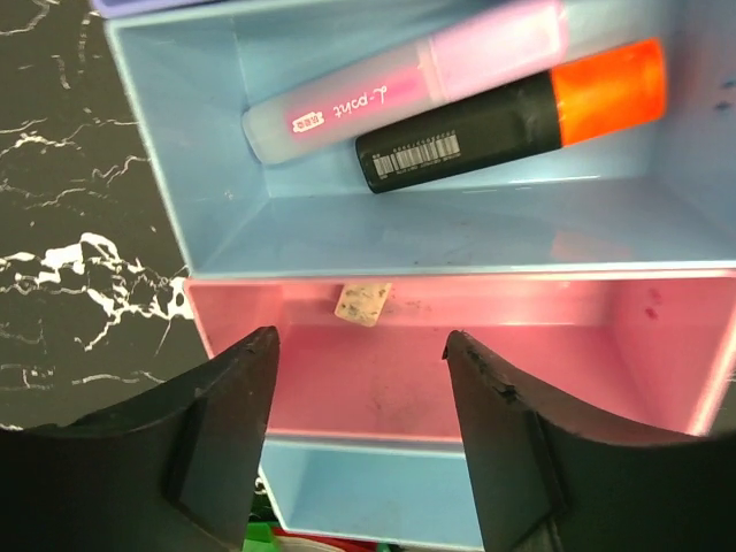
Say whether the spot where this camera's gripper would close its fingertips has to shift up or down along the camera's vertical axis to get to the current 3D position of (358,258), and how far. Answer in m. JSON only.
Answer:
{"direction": "up", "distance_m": 0.027}

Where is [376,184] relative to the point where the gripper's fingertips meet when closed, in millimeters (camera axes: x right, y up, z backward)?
(5, 57, -28)

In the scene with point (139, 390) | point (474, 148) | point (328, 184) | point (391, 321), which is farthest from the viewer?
point (139, 390)

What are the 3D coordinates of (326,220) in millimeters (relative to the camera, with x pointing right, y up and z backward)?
(-17, 24, -177)

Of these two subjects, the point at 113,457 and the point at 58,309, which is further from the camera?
the point at 58,309

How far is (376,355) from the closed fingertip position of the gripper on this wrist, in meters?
0.07

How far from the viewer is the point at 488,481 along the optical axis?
10.8cm

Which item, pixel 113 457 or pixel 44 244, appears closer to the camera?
pixel 113 457

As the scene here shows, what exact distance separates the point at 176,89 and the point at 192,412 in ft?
0.33

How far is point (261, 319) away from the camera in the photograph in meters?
0.21

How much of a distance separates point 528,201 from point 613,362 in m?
0.08

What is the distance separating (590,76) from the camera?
14.5cm

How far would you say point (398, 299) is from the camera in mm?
219

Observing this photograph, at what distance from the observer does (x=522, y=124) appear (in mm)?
157

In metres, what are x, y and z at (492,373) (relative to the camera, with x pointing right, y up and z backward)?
(0.029, -0.022, -0.106)

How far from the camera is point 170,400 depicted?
8.4 cm

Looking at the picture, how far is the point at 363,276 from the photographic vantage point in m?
0.14

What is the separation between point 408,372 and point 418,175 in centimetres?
9.1

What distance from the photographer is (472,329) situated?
0.727 ft

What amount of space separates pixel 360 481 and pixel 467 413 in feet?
0.46

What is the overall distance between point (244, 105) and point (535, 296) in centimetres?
15.2

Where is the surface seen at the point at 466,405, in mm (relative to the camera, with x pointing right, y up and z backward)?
(28, -37, -132)

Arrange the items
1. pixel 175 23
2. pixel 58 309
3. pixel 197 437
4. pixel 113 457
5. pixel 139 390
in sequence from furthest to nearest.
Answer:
1. pixel 139 390
2. pixel 58 309
3. pixel 175 23
4. pixel 197 437
5. pixel 113 457

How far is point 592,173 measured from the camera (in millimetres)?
179

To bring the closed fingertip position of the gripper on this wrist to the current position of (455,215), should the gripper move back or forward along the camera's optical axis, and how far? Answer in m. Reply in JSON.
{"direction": "forward", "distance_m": 0.019}

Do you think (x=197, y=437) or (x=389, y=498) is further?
(x=389, y=498)

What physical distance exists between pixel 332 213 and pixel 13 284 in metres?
0.21
